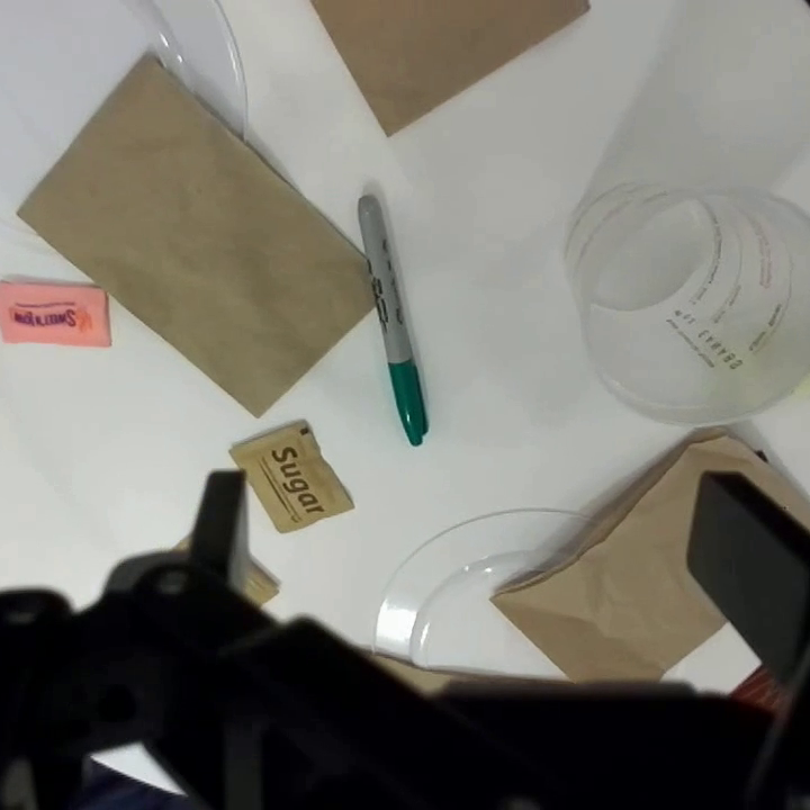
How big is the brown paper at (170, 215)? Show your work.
Actual size ≈ 16.1 cm
Opposite edges: (81, 133), (322, 356)
Size in pixels = √((322 - 81)² + (356 - 133)²) = 328 px
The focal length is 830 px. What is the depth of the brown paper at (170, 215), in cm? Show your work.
Depth = focal length · actual size / size in pixels = 830 · 16.1 / 328 = 40.7 cm
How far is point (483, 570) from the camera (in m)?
0.48
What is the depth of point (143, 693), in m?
0.12
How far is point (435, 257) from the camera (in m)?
0.41
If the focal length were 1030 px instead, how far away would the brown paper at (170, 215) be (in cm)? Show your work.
Depth = focal length · actual size / size in pixels = 1030 · 16.1 / 328 = 50.6 cm
